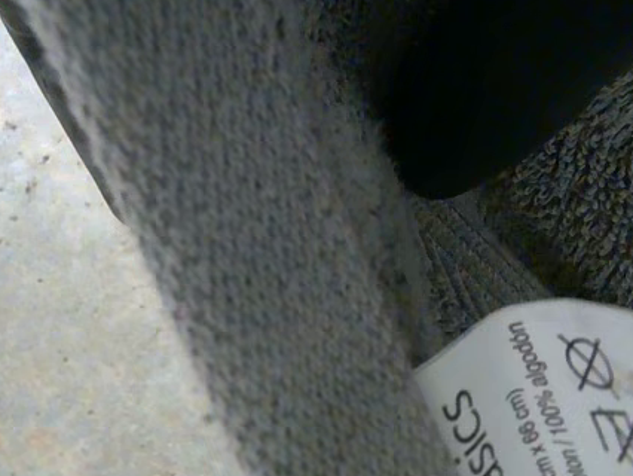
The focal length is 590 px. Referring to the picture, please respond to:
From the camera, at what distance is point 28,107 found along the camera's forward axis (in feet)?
2.299

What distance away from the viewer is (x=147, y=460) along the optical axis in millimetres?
593

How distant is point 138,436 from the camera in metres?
0.599

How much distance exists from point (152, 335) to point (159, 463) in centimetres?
13.0

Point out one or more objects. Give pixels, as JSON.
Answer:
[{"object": "white care label", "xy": [596, 452]}]

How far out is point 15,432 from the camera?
58.8 centimetres

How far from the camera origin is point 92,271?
0.646m

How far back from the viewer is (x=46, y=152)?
685 millimetres

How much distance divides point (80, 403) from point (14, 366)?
8.2 centimetres

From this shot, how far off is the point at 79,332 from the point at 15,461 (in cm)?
13.8

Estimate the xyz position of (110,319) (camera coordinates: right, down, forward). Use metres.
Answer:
(-0.224, 0.088, 0.632)

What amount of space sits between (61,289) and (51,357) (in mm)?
74

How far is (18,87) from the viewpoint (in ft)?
2.323

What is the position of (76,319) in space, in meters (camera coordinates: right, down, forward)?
(-0.261, 0.088, 0.628)

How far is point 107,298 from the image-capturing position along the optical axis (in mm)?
639
